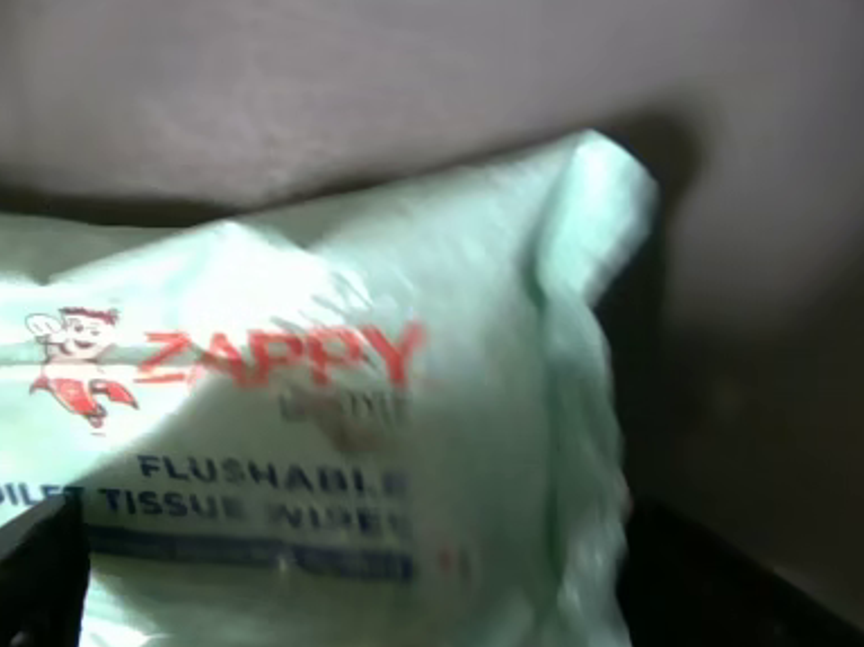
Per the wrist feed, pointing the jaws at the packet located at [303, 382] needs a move up.
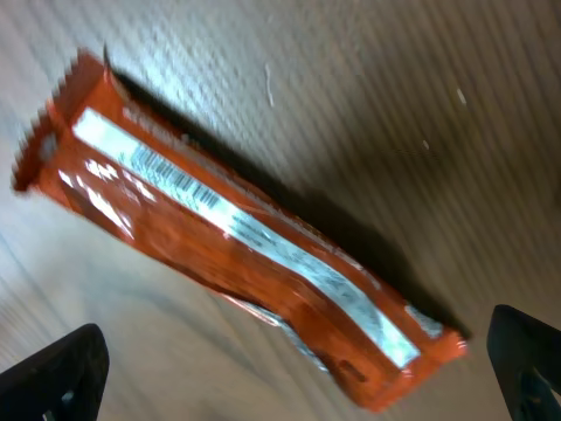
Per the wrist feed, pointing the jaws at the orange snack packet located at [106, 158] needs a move up.
